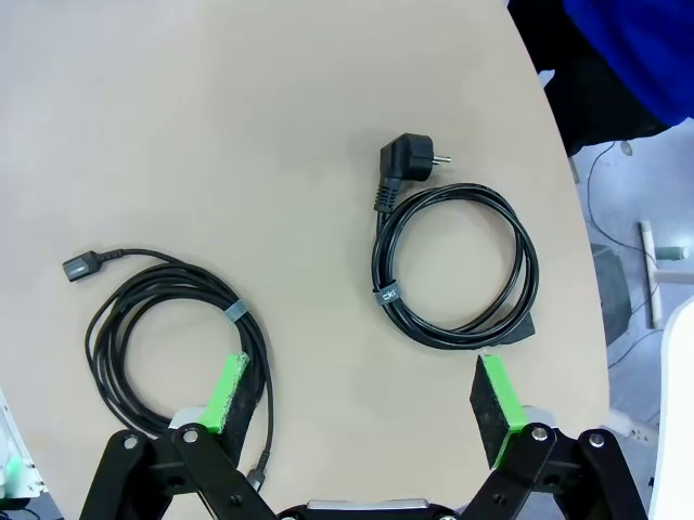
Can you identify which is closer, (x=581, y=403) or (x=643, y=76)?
(x=581, y=403)

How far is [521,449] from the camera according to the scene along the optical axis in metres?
0.09

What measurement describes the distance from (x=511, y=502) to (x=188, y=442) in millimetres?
77

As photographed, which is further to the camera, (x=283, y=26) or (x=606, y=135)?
(x=606, y=135)

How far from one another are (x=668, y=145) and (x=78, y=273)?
88.79 inches

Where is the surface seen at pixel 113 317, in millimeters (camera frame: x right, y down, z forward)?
(-180, 38, 262)

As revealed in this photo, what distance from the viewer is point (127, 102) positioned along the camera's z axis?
27.7 cm

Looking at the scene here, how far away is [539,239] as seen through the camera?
33.9 cm

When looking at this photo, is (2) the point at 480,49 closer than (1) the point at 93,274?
No

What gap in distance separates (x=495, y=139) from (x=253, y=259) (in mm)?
236

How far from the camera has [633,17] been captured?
322mm

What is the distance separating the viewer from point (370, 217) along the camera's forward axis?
0.31 metres

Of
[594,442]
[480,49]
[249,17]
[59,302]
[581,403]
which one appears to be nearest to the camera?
[594,442]

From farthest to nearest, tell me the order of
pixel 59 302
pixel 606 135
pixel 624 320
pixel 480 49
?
1. pixel 624 320
2. pixel 606 135
3. pixel 480 49
4. pixel 59 302

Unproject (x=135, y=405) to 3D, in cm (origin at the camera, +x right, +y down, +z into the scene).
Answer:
(-17.2, 11.0, 27.1)

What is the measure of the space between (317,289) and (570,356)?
10.32 inches

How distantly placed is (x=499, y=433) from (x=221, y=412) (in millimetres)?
80

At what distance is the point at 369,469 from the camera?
31.5cm

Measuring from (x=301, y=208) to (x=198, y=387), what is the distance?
0.17 metres

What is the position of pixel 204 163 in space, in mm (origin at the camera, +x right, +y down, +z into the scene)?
(-114, -83, 290)

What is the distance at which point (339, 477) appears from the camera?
0.31 meters

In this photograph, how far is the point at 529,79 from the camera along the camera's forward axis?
13.27 inches

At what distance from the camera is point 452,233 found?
32.4cm
